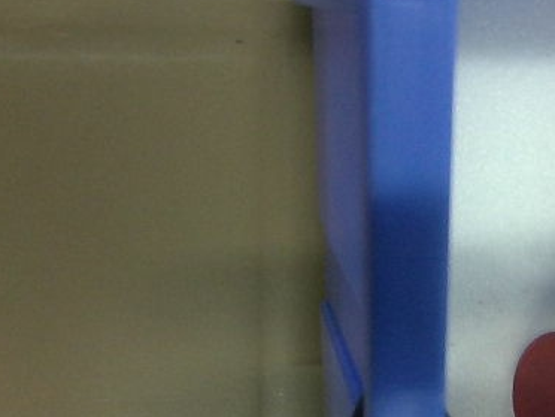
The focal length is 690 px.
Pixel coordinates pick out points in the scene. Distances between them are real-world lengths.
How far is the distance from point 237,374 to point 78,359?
5.2cm

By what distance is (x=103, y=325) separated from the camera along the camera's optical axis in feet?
0.762

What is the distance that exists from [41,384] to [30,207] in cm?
6.0

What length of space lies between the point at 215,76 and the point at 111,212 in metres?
0.054

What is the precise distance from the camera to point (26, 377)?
9.29 inches

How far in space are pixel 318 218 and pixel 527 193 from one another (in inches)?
2.67

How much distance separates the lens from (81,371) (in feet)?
0.775

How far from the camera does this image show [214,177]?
221 millimetres

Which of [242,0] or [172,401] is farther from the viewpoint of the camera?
[172,401]

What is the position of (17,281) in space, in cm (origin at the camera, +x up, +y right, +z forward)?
(-2.3, -8.1, 22.6)

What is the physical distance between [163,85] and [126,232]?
0.048 metres

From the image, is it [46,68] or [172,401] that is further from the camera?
[172,401]

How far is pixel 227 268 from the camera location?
0.752 ft

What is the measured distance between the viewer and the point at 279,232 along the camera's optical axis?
0.745 feet

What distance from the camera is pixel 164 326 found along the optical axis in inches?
9.20

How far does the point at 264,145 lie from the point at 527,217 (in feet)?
0.286

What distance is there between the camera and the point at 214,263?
0.229 m

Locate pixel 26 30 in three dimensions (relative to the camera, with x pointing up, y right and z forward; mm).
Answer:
(51, -72, 206)

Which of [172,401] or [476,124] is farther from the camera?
[172,401]

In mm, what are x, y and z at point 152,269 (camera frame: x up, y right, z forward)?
(-20, -40, 228)

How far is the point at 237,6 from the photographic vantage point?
20.8cm
